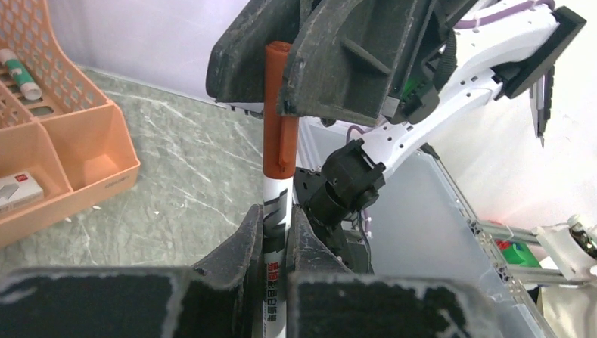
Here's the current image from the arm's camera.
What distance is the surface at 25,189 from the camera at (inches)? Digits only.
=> 12.3
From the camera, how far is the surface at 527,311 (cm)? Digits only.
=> 67.8
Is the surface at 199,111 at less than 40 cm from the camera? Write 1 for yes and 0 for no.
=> 0
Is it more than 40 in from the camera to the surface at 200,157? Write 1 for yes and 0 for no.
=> 0
